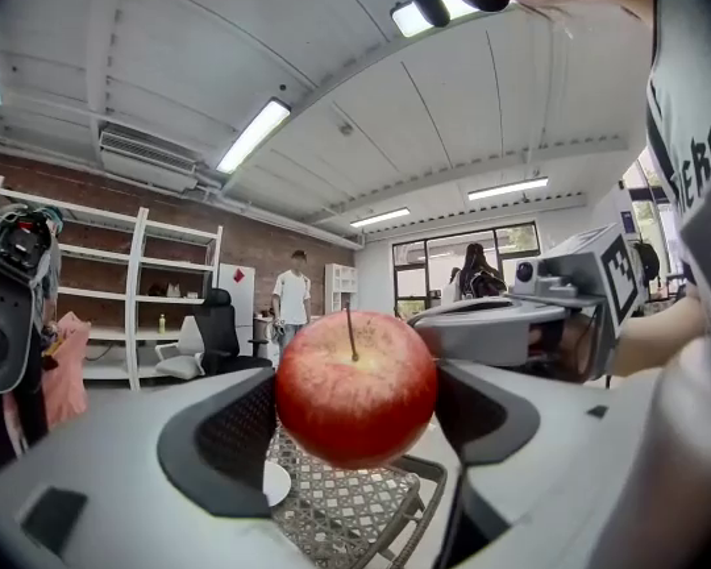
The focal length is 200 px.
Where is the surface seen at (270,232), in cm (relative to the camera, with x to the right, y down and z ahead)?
(-149.6, -91.2, 324.9)

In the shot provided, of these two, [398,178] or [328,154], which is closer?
[328,154]

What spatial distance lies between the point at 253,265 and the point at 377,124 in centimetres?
263.9

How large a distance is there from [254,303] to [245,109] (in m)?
2.597

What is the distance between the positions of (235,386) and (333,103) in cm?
201.3

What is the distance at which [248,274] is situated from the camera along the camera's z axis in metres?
2.394

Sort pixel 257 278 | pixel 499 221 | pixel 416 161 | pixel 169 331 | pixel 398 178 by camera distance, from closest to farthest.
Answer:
pixel 169 331 → pixel 416 161 → pixel 398 178 → pixel 257 278 → pixel 499 221

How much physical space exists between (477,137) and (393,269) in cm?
346.2

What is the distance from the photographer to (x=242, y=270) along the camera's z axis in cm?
233.3

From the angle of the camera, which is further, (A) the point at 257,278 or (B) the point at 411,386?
(A) the point at 257,278

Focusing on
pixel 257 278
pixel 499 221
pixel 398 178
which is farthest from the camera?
pixel 499 221

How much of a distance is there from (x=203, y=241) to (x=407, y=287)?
13.911ft

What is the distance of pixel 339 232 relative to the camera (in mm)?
4786

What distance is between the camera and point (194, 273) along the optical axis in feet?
7.159

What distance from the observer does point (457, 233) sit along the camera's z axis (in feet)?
13.390

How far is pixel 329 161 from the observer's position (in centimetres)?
213.6

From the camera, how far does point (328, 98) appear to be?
1109mm

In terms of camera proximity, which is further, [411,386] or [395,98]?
[395,98]

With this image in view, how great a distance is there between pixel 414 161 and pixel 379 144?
0.540 m

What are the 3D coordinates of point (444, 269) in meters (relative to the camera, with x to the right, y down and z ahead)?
(2.015, -0.331, 4.286)

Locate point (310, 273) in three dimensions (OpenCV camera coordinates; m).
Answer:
(-0.931, -0.228, 4.004)

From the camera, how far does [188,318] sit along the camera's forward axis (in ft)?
5.554

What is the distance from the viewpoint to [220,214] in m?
2.506
